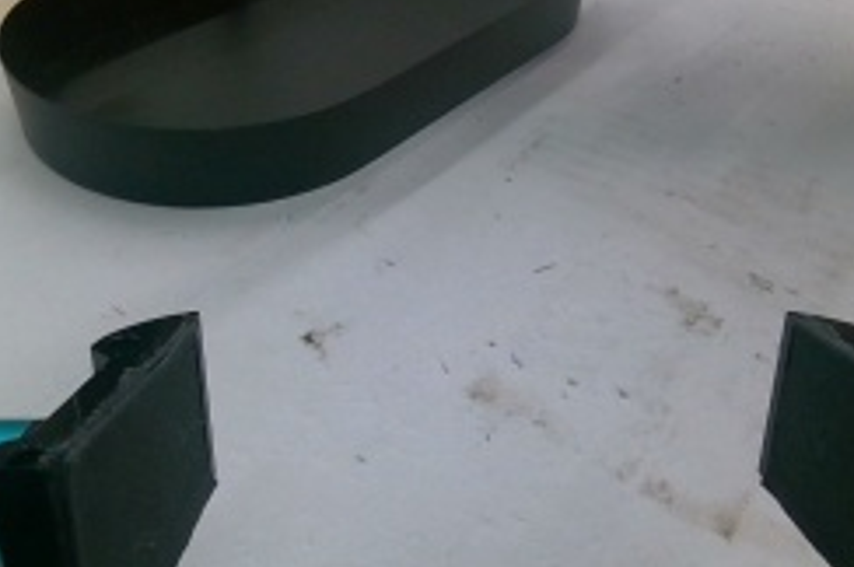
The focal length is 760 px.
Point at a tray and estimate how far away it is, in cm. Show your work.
Location: (232, 61)
Endpoints: (5, 68), (512, 68)
Size in pixels = 512 - 5 = 507 px
Actual size ≈ 20.5 cm
Depth = focal length * actual size / size in pixels = 760 * 20.5 / 507 = 30.7 cm
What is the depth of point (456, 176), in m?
0.283
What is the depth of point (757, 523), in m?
0.181
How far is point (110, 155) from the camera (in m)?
0.246
